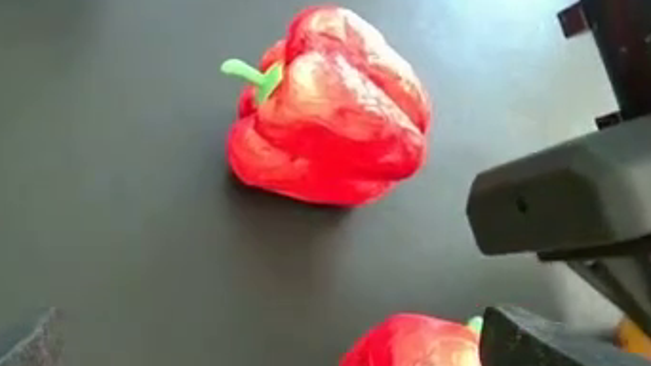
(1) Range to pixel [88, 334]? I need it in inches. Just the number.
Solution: 8
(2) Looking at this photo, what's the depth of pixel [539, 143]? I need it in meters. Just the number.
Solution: 0.35
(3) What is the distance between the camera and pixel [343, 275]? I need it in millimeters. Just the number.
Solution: 266
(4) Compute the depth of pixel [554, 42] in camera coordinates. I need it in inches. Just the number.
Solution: 16
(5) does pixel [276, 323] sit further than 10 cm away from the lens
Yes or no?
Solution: Yes.
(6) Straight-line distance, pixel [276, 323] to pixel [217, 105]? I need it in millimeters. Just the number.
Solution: 115
